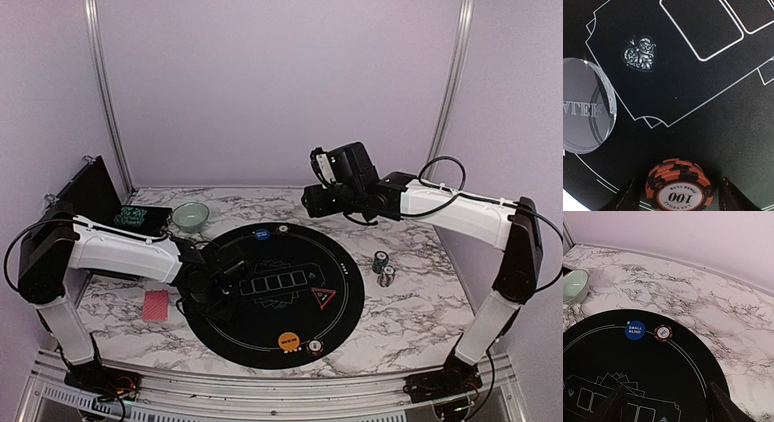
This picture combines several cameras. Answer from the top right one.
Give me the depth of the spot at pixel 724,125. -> Around 0.084 m.
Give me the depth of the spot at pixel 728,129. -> Around 0.085 m.
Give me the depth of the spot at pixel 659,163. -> Around 0.089 m.
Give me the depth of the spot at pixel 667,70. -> Around 0.080 m.
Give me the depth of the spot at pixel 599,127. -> Around 0.081 m.
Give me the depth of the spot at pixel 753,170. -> Around 0.090 m.
